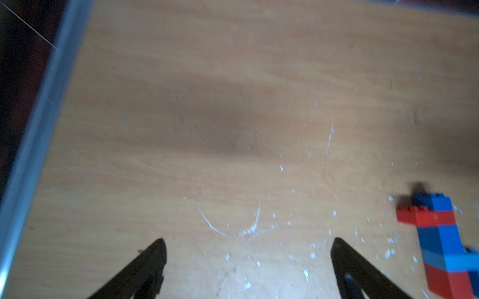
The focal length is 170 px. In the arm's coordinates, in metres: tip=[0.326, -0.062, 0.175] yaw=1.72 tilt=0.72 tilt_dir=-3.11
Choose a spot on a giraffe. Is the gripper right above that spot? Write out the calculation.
Giraffe: pixel (440, 238)
Going straight down, the gripper lands at: (231, 213)
Gap right in the picture ~ 0.304 m
Gap up in the picture ~ -0.031 m
Picture right, in the arm's axes = (cos(yaw), sin(yaw)) = (cos(1.72), sin(1.72)) = (-0.149, 0.989)
Picture up, in the arm's axes = (-sin(yaw), cos(yaw)) = (-0.989, -0.149)
Move = gap right * picture right + gap up * picture up = 0.304 * (-0.149, 0.989) + (-0.031) * (-0.989, -0.149) = (-0.015, 0.305) m
New position = tip + move = (0.326, -0.062) + (-0.015, 0.305) = (0.311, 0.243) m
Distance to move = sqrt((-0.015)**2 + 0.305**2) = 0.305 m
Lined up (within 0.02 m)? 0.305 >= 0.02, so no
